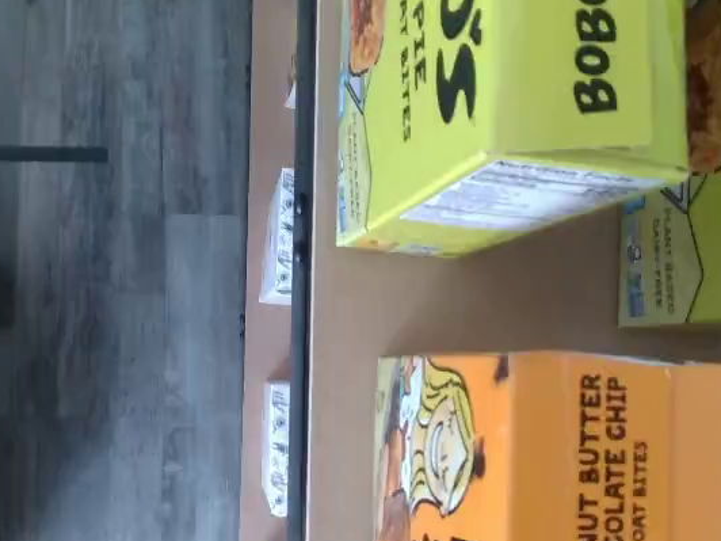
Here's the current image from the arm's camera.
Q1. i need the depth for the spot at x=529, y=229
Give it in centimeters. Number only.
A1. 25.5

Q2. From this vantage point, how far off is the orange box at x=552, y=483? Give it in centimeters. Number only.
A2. 16.5

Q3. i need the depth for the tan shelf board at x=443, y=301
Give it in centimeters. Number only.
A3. 31.9

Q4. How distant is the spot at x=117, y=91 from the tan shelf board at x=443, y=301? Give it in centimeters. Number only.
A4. 82.3

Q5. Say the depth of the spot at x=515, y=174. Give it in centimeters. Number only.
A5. 18.5

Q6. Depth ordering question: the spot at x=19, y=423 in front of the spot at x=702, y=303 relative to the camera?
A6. no

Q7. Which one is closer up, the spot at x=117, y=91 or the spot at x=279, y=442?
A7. spot at x=279, y=442

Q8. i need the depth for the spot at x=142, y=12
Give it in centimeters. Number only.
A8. 105.0

